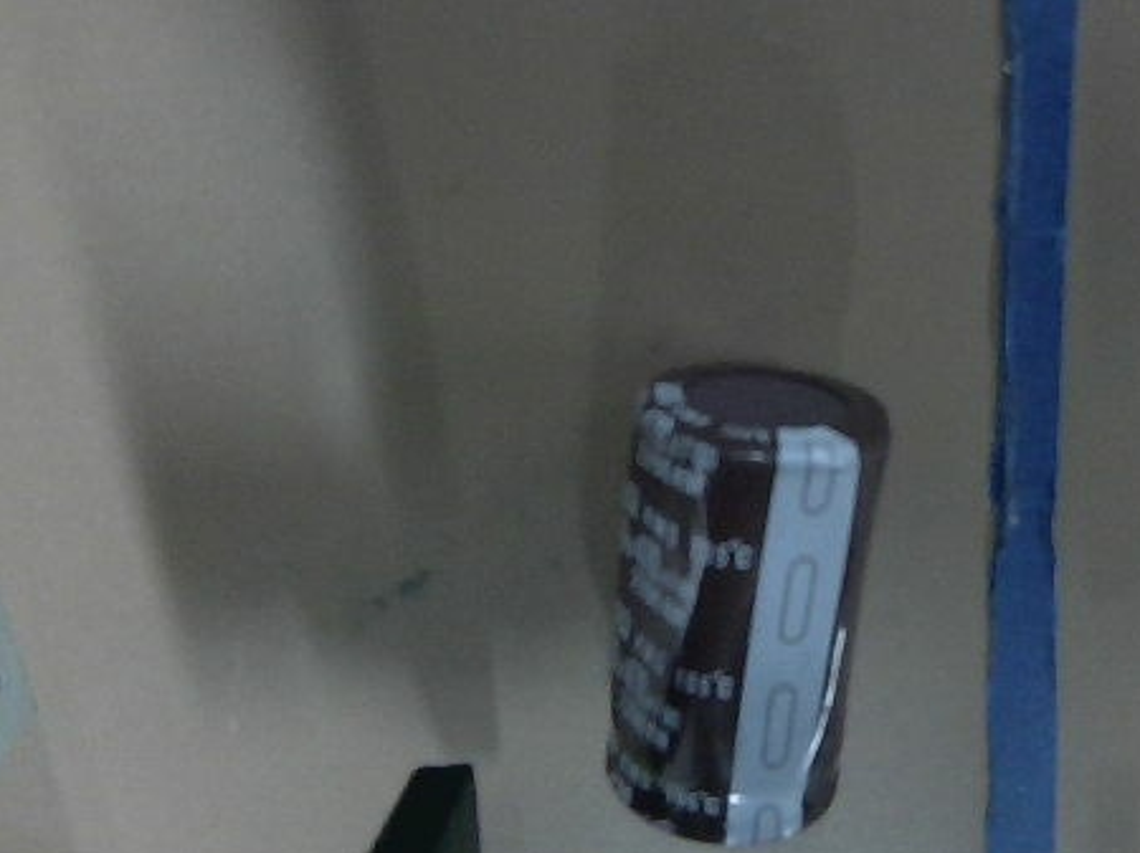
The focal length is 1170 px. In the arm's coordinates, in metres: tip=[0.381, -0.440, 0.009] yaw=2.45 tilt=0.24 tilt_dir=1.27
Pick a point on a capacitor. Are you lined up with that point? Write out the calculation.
Capacitor: at (758, 461)
Going straight down, the gripper lands at: (812, 737)
Offset right in the picture ≈ -0.011 m
Offset up in the picture ≈ 0.057 m
Picture right, in the arm's axes = (cos(yaw), sin(yaw)) = (cos(2.45), sin(2.45)) = (-0.770, 0.638)
Picture up, in the arm's axes = (-sin(yaw), cos(yaw)) = (-0.638, -0.770)
Move = offset right × picture right + offset up × picture up = -0.011 × (-0.770, 0.638) + 0.057 × (-0.638, -0.770) = (-0.028, -0.051) m
New position = tip + move = (0.381, -0.440) + (-0.028, -0.051) = (0.353, -0.491) m
Length of the move = √((-0.028)² + (-0.051)²) = 0.058 m
Lined up (within 0.02 m)? 0.058 ≥ 0.02, so no
